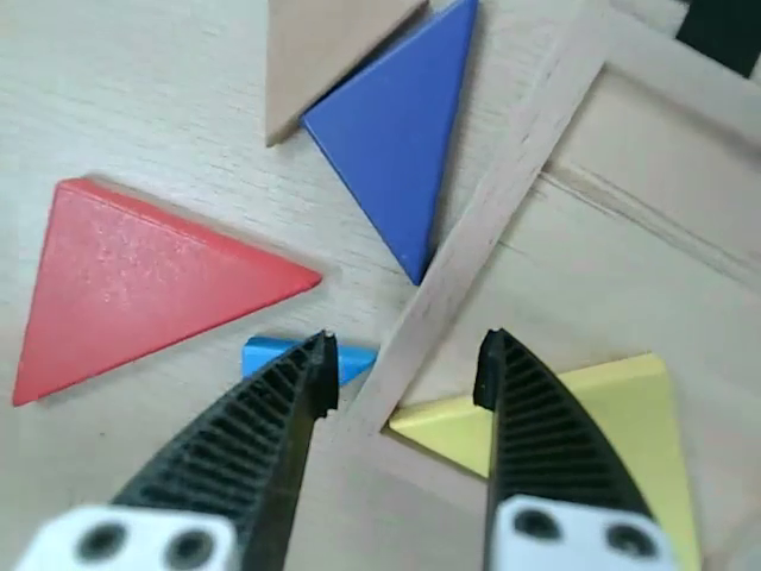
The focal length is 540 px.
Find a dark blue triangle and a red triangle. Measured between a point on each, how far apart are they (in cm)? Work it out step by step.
Dark blue triangle: pixel (398, 132), depth: about 12.5 cm
Red triangle: pixel (144, 287), depth: about 14.3 cm
Gap in the image plane: about 7.6 cm
Depth gap = 14.3 - 12.5 = 1.8 cm
Distance = sqrt(gap in the image plane^2 + depth gap^2) = sqrt(7.6^2 + 1.8^2) = 7.8 cm
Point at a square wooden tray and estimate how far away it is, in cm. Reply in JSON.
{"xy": [500, 202], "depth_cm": 12.6}
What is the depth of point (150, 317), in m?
0.146
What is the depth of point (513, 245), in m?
0.132
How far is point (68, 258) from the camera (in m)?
0.143
